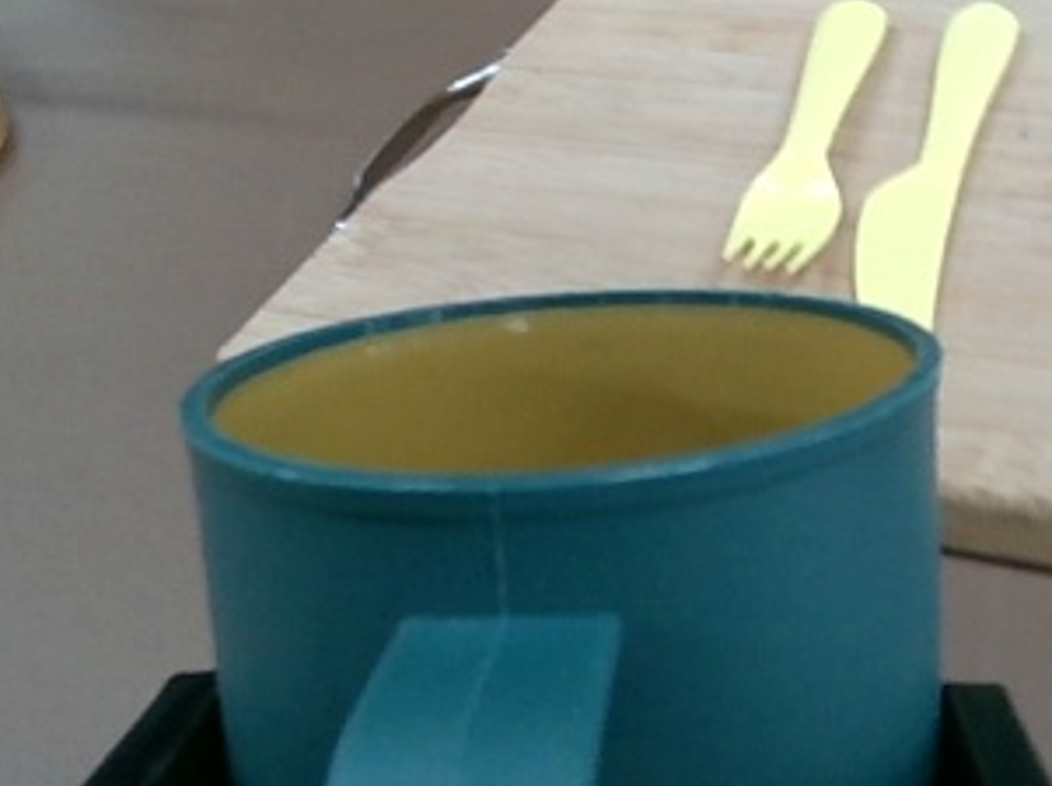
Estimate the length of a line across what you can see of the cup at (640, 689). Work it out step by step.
True size ≈ 7.0 cm
Edge pixels: (221, 694), (941, 686)
Size in pixels = √((941 - 221)² + (694 - 686)²) = 720 px
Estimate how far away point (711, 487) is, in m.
0.11
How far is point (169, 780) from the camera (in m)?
0.13
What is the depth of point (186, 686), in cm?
15.1
